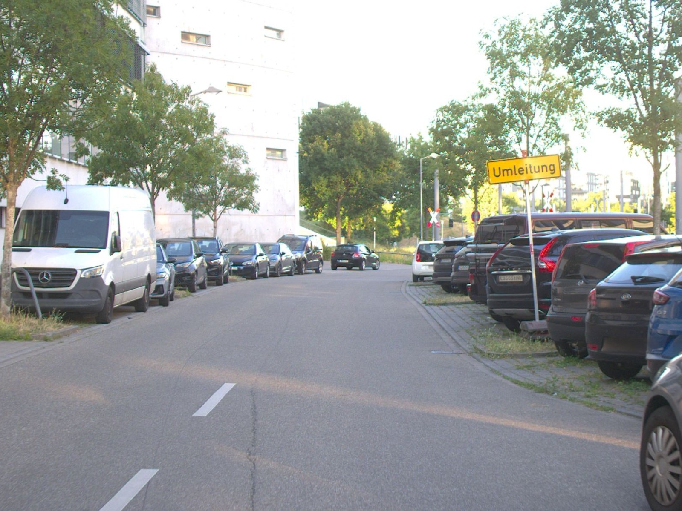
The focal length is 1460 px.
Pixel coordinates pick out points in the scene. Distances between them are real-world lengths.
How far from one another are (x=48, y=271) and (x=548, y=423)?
1480cm

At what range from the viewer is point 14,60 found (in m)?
21.8

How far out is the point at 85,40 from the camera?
23.5m

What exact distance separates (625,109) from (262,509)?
1433cm

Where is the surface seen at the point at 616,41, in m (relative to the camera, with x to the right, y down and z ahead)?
(4.05, -3.12, 21.47)

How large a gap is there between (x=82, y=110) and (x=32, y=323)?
3452 mm

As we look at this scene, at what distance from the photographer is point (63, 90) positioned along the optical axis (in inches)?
856

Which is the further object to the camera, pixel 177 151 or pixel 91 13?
pixel 177 151

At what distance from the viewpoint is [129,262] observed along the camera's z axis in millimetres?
26937

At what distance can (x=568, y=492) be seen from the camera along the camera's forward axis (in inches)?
351

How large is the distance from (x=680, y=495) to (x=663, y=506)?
0.73 feet

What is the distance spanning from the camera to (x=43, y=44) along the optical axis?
24.3 metres

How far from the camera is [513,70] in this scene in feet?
118

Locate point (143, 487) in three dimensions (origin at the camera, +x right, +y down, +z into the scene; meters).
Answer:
(-1.21, 1.42, 8.97)

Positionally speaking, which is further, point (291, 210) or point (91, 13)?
point (291, 210)

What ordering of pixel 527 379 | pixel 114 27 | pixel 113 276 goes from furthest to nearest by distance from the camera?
pixel 113 276
pixel 114 27
pixel 527 379

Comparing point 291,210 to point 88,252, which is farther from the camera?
point 291,210

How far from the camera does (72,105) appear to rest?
21762 millimetres

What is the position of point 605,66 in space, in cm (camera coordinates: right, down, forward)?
(391, -279, 2164)

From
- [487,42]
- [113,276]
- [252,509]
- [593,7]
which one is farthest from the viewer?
[487,42]

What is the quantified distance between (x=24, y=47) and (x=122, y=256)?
217 inches

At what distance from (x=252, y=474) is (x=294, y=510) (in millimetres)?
1285

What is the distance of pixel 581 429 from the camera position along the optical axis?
1213 cm
